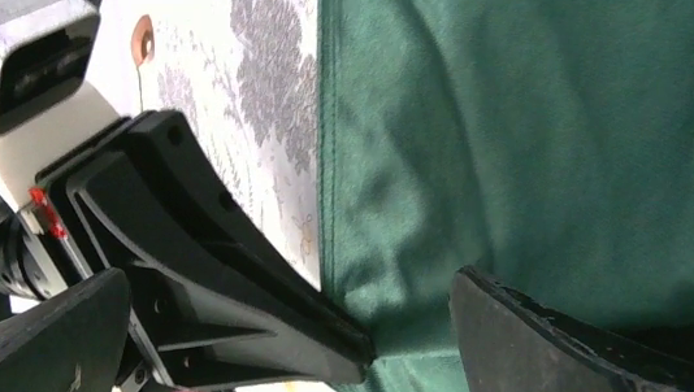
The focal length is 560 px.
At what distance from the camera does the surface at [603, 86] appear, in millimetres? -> Maybe 106 millimetres.
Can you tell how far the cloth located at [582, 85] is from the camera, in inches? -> Approximately 4.3 inches.
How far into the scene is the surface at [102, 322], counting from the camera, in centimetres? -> I'd say 12.1 centimetres.
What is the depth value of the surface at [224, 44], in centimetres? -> About 31.7 centimetres.
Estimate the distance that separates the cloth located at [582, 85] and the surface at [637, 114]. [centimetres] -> Around 1.2 centimetres, point to point.
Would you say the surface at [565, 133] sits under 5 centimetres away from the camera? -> No.
